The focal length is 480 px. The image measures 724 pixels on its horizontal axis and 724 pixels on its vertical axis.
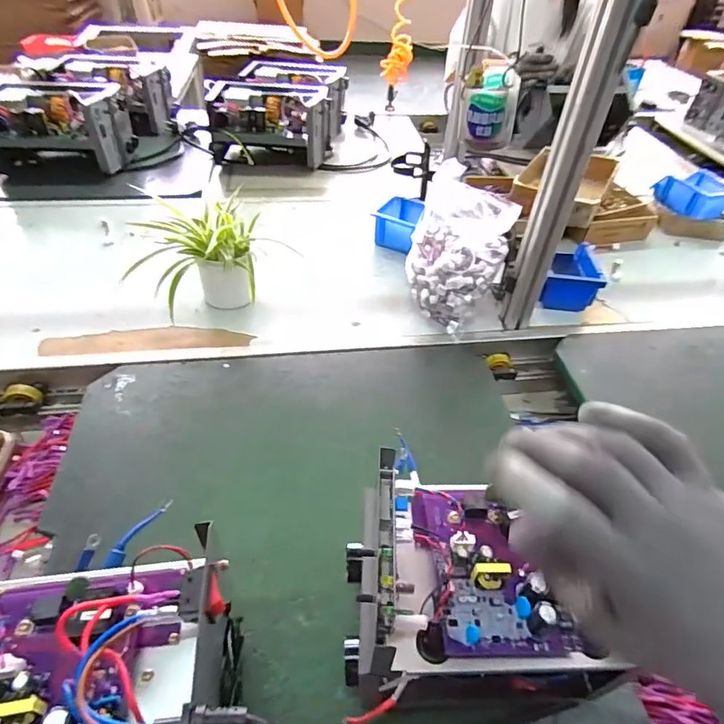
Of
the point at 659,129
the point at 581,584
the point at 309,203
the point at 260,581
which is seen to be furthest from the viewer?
the point at 659,129

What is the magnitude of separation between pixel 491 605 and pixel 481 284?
50.9cm

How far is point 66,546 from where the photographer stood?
0.53 metres

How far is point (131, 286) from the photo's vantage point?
76.4 centimetres

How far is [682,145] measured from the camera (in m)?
1.64

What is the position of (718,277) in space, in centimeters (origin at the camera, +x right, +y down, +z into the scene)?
(79.1, -18.7, 105.8)

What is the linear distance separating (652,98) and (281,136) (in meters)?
1.53

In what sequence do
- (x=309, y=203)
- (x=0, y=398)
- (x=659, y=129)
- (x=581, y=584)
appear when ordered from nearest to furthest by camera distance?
(x=581, y=584) → (x=0, y=398) → (x=309, y=203) → (x=659, y=129)

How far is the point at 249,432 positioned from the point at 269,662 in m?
0.29

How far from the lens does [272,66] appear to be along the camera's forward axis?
1.39 m

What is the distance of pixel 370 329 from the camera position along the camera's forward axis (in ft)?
2.66

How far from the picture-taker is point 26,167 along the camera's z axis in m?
1.17

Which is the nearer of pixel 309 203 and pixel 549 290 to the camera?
pixel 549 290

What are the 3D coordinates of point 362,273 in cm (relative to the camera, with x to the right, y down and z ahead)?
(0.0, -17.6, 95.4)

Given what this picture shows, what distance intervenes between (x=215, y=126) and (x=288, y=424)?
2.884 feet

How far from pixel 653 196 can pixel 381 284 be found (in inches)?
29.49

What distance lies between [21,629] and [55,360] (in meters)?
0.51

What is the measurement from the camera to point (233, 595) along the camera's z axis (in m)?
0.47

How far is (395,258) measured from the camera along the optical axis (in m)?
1.02

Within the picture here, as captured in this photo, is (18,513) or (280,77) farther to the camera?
(280,77)

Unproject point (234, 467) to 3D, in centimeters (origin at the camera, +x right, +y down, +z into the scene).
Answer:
(-16.8, 13.9, 63.8)

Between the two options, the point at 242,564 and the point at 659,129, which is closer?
the point at 242,564

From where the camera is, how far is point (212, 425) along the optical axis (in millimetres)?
664
